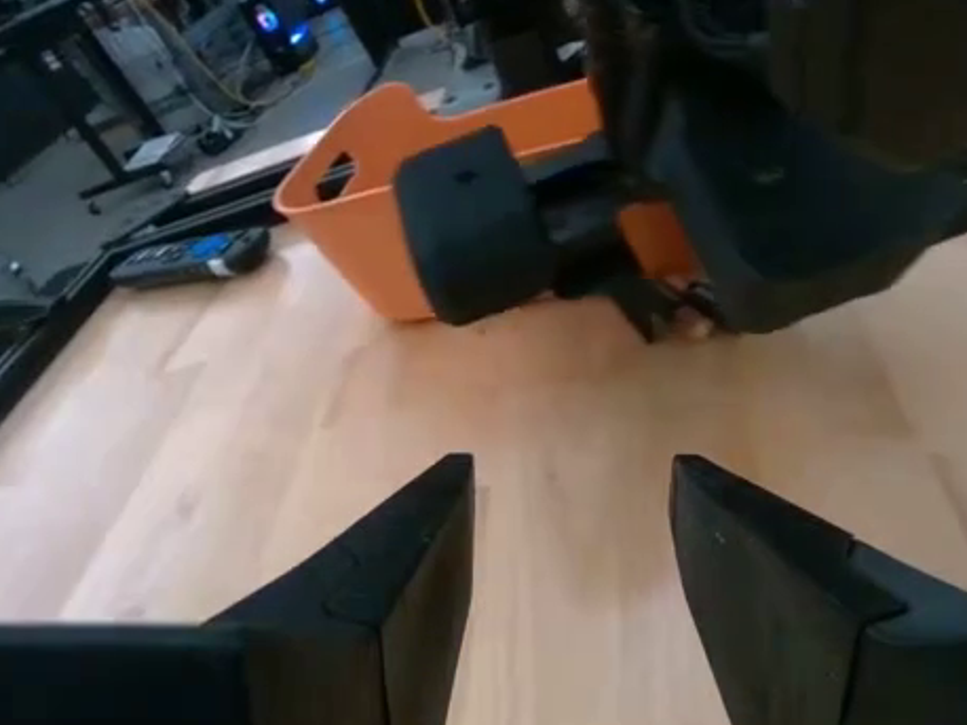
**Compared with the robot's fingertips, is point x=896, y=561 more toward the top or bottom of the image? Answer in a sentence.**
Point x=896, y=561 is closer to the bottom edge than the robot's fingertips.

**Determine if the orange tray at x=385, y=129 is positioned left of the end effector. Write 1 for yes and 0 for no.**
1

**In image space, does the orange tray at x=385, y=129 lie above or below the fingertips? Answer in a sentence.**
In the photo, the orange tray at x=385, y=129 is above the fingertips.

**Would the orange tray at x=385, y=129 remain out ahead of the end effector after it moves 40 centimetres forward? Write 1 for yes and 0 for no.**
0

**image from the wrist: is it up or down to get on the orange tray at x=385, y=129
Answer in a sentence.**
Head up to aim at the orange tray at x=385, y=129.

